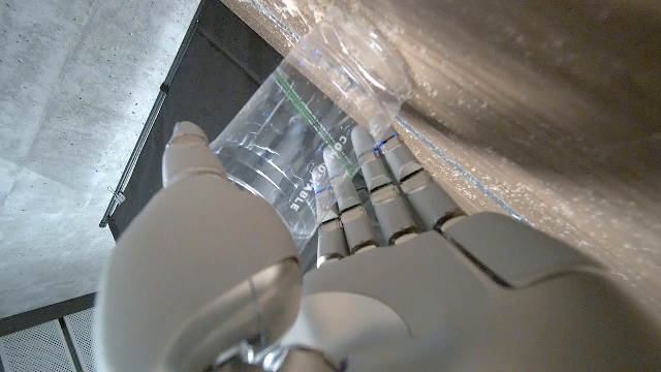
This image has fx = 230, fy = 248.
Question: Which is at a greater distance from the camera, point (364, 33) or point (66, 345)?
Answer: point (66, 345)

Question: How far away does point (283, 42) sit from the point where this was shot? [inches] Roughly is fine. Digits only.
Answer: 15

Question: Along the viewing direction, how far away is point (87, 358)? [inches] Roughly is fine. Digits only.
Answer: 44

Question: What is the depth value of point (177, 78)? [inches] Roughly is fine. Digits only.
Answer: 31

